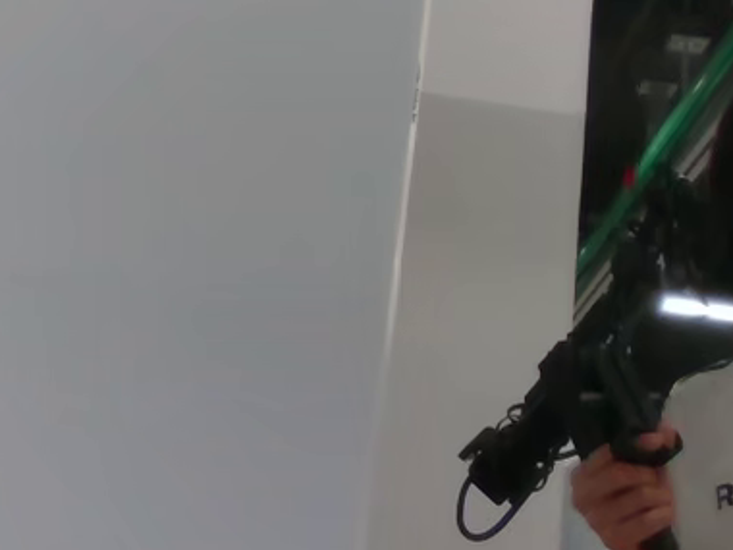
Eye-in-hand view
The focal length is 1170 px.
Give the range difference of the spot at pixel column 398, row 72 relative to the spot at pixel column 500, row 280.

around -104.9 centimeters

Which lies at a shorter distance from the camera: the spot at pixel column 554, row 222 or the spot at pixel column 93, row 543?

the spot at pixel column 93, row 543

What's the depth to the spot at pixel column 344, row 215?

around 81.9 centimeters

